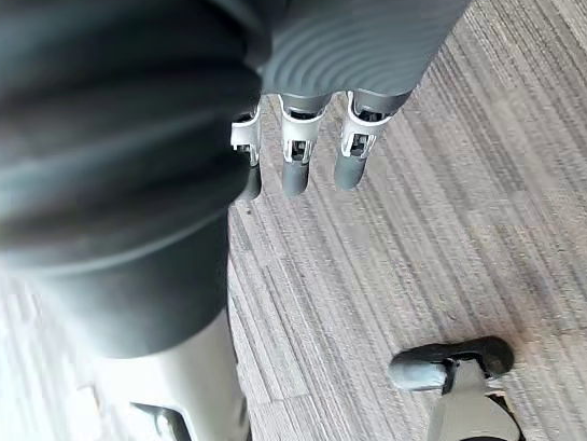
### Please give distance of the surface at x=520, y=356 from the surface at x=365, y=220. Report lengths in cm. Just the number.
32.1

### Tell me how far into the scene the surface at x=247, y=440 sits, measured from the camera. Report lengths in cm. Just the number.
8.1

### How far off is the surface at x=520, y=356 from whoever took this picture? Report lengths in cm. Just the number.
52.9

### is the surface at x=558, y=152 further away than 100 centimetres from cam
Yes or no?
no

